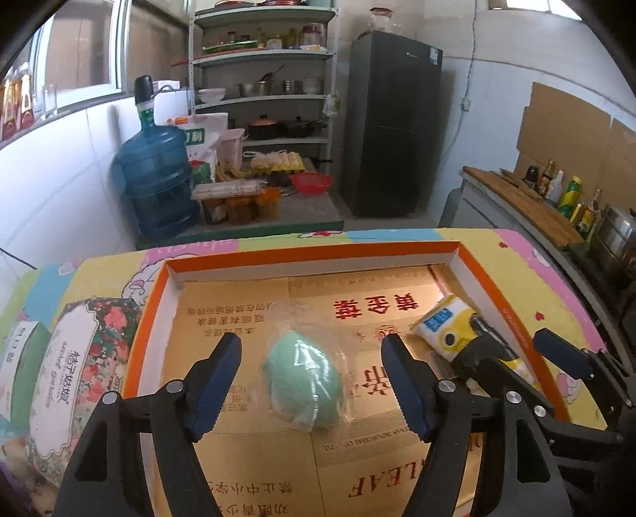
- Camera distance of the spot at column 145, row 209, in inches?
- 28.0in.
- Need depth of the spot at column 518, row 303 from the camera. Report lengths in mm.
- 209mm.
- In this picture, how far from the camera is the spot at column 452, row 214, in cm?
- 116.6cm.
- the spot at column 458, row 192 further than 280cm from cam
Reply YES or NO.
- NO.
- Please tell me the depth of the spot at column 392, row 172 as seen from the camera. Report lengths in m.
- 1.683m.
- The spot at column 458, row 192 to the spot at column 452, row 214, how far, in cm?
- 14.7cm.
